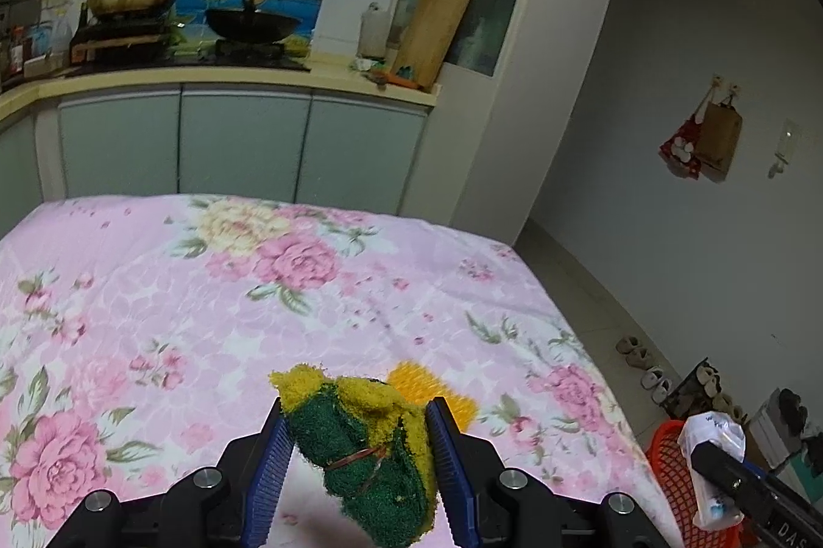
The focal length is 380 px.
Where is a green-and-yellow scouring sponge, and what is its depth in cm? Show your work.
Location: (355, 427)
Endpoints: (324, 471), (418, 406)
Apparent size = sqrt((418 - 324)**2 + (471 - 406)**2) = 114 px
Actual size ~ 3.5 cm
Depth = focal length * actual size / apparent size = 380 * 3.5 / 114 = 11.7 cm
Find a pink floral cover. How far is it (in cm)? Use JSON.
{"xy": [118, 339], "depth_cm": 24.0}
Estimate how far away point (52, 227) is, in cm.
29.3
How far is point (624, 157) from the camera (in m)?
1.604
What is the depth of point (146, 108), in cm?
76.6
